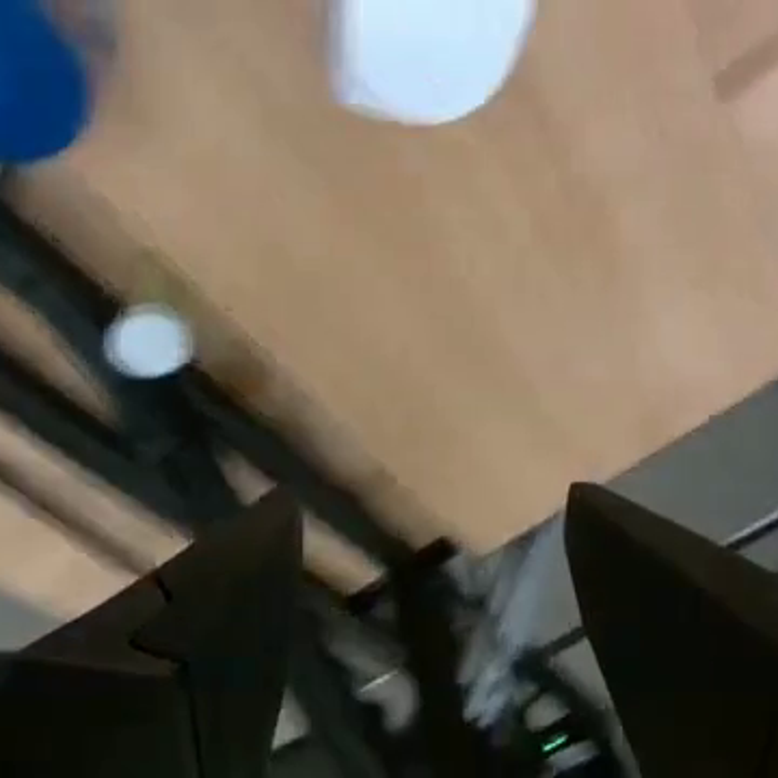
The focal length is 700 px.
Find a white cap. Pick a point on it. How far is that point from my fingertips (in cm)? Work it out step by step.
Where the fingertips would meet: pixel (435, 518), depth ≈ 11.0 cm
White cap: pixel (150, 342), depth ≈ 25.3 cm
Ahead = object depth - fingertip depth = 25.3 - 11.0 = 14.3 cm
Right of the fingertips ≈ -9.0 cm
Down from the fingertips ≈ -3.8 cm
Distance = sqrt(ahead^2 + right^2 + down^2) = sqrt(14.3^2 + (-9.0)^2 + (-3.8)^2) = 17.3 cm
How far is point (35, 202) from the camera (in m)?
0.281
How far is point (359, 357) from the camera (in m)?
0.298
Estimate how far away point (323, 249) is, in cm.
26.6
